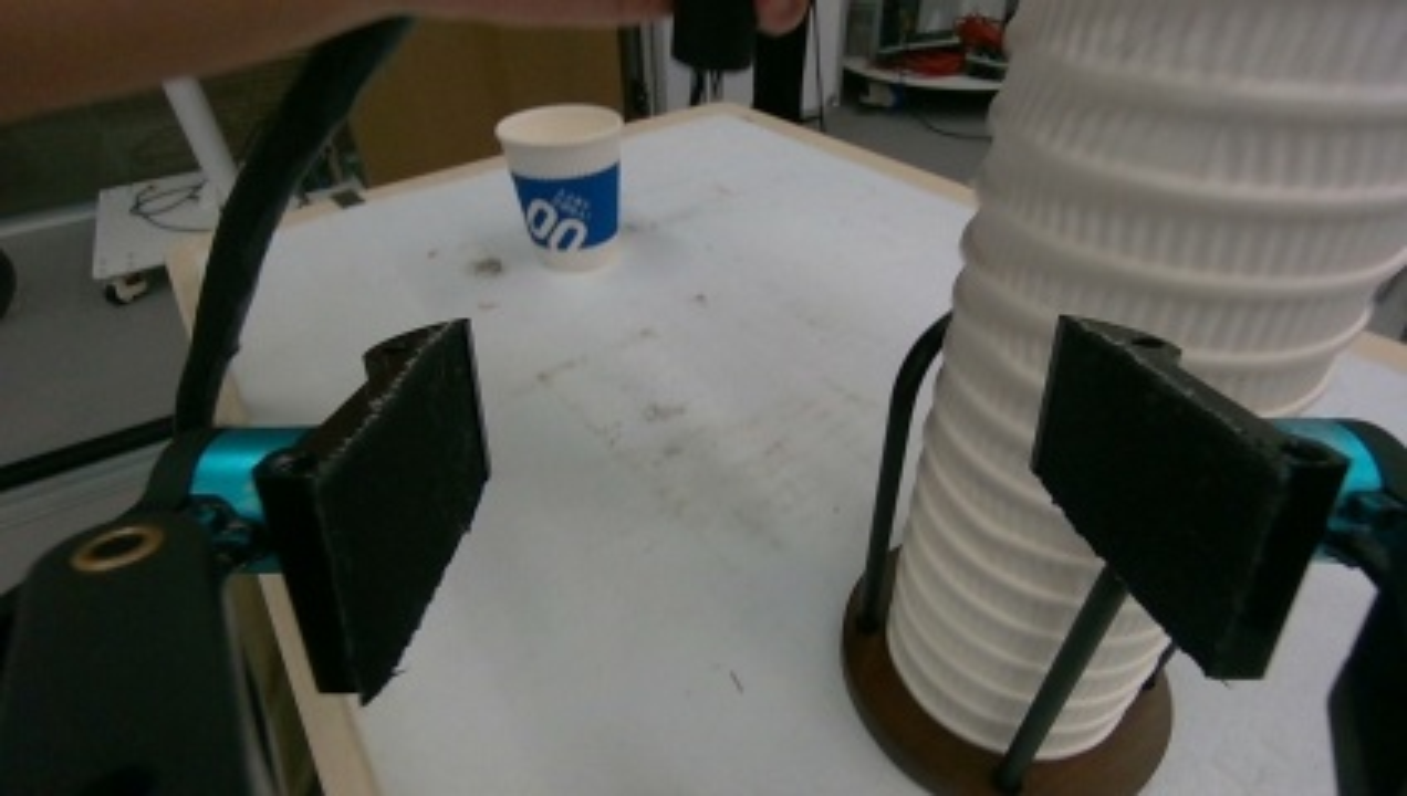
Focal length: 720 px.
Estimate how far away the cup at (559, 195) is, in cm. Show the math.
Actual span ≈ 11.1 cm
Edge pixels: (559, 107), (559, 266)
Span in the image = 266 - 107 = 159 px
Depth = focal length × actual span / span in the image = 720 × 11.1 / 159 = 50.3 cm
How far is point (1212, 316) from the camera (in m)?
0.13
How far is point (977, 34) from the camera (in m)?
2.76
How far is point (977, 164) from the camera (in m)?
2.38
